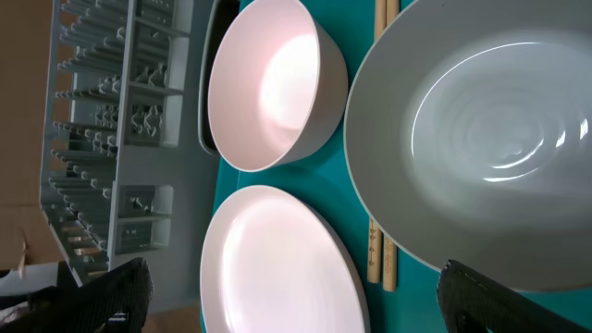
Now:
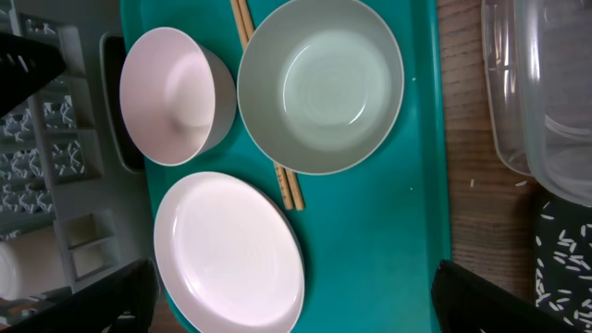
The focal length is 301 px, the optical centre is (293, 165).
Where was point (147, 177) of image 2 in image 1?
[219, 167]
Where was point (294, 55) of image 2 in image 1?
[452, 64]
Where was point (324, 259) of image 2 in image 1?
out of view
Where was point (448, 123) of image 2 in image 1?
out of view
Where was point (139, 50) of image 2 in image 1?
[247, 18]
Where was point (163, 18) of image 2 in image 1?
out of view
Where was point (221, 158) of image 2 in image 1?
[302, 174]
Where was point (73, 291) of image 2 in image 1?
[110, 262]
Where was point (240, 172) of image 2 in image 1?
[320, 200]
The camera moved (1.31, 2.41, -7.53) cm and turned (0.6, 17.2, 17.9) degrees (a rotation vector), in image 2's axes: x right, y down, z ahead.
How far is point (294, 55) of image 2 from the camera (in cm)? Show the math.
In image 1: (452, 64)
Lens distortion: small
With the camera's turn undone = (452, 64) rotated by (-0.6, -17.2, -17.9) degrees = (317, 49)
Disparity in x = 317 - 294 = 23 px
Pixels from centre = 317 - 293 = 24 px
Depth = (focal length * move right - pixels from centre * move ahead) / disparity = (301 * 1.31 - 24 * (-7.53)) / 23 = (394.31 - (-180.72)) / 23 = 575.03 / 23 = 25.0 cm
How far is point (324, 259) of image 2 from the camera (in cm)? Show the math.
In image 1: out of view, so can't triangulate
Depth by eye: about 27.0 cm
